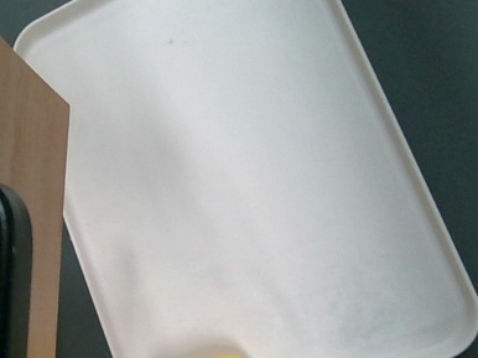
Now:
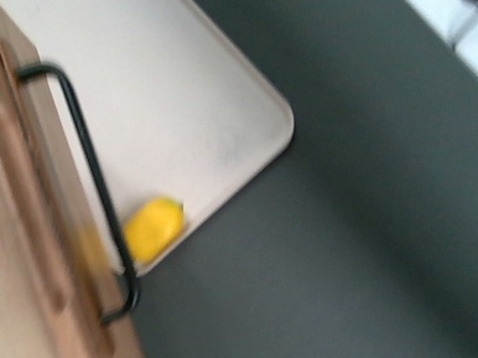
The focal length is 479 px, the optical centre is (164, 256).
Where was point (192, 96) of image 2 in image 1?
[336, 230]
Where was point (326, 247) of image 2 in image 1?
out of view
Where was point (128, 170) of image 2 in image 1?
[206, 296]
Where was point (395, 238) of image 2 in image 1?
out of view
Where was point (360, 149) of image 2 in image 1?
out of view
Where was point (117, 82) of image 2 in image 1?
[236, 173]
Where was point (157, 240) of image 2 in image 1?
out of view
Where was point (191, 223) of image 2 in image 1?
out of view
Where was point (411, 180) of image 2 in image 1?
out of view
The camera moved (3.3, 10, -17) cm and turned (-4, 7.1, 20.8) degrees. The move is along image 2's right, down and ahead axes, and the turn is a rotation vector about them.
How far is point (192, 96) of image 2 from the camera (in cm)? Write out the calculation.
In image 1: (336, 230)
Lens distortion: small
Without the rotation = (336, 230) rotated by (4, -7.1, -20.8) degrees = (249, 151)
Parallax in x = 249 − 192 = 57 px
Pixels from centre = 249 − 164 = 85 px
Depth = (focal length × move right − pixels from centre × move ahead) / parallax = (479 × 3.3 − 85 × (-17)) / 57 = (1580.7 − (-1445)) / 57 = 3025.7 / 57 = 53.1 cm
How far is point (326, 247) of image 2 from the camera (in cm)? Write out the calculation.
In image 1: out of view, so can't triangulate
Depth by eye ≈ 53.8 cm
